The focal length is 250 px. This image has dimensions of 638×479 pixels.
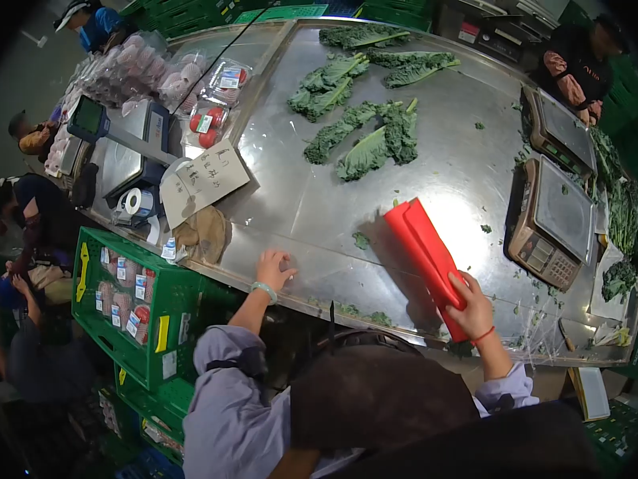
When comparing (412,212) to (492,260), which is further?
(492,260)

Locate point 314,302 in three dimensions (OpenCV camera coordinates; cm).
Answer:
(-1.2, 16.7, 63.4)

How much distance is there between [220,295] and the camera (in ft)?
2.77

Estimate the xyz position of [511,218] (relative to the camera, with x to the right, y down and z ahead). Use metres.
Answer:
(0.572, -0.069, 0.561)

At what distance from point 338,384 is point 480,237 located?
1.884 ft

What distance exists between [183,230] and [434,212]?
0.72 meters

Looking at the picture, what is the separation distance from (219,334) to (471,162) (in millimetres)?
792

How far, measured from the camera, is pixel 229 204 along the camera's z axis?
2.290 feet

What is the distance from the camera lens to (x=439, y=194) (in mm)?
616

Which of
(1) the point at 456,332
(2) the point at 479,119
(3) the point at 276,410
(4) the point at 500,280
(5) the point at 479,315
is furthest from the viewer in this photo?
(2) the point at 479,119

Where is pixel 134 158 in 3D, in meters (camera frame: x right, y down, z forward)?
(-0.607, -0.272, 0.605)

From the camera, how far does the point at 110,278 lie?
70.8 centimetres

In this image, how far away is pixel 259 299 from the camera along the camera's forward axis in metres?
0.52

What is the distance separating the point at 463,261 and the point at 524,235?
20.6 centimetres

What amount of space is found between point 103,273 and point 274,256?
0.83 metres

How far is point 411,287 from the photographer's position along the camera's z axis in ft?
2.25

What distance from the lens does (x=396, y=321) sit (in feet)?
1.95

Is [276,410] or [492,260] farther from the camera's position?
[492,260]

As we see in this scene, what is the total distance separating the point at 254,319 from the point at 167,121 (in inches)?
32.84

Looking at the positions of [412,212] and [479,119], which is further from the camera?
[479,119]

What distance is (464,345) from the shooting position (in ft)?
1.41

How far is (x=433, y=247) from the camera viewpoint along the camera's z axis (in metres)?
0.45

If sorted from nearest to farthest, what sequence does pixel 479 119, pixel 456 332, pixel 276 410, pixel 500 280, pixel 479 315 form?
1. pixel 276 410
2. pixel 479 315
3. pixel 456 332
4. pixel 500 280
5. pixel 479 119
